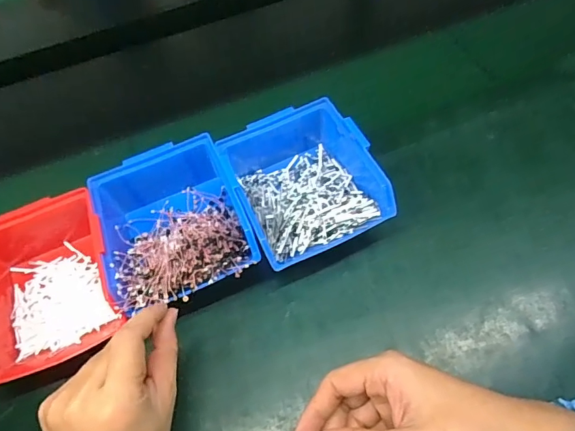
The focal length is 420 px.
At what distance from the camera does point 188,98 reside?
1.10m

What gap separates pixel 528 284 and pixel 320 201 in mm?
196

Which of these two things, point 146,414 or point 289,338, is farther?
point 289,338

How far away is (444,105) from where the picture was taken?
475 mm

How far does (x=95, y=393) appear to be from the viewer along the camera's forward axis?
26.3 cm

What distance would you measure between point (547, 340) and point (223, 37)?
960 mm

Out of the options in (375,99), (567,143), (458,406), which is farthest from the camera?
(375,99)

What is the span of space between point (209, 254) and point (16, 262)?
8.30 inches

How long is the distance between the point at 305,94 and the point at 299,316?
0.957 ft

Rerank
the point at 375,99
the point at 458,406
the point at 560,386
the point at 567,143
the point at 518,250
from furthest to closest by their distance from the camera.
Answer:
the point at 375,99, the point at 567,143, the point at 518,250, the point at 560,386, the point at 458,406

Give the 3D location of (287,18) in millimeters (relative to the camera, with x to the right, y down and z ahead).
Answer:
(1, -482, 1029)

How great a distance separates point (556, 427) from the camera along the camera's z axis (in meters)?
0.25

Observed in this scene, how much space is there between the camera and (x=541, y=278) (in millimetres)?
371

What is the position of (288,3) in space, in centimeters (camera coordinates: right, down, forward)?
(0.2, -50.8, 101.2)

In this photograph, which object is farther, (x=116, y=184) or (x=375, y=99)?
(x=375, y=99)

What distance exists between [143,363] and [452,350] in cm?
24.2

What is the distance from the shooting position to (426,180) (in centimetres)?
43.3

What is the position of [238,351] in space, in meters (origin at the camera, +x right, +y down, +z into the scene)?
(-0.042, 0.117, 0.365)

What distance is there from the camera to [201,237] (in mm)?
376

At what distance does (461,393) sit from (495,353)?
0.328 feet

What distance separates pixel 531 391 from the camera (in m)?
0.33

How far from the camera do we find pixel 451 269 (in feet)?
1.25

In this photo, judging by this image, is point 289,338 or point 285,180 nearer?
point 289,338
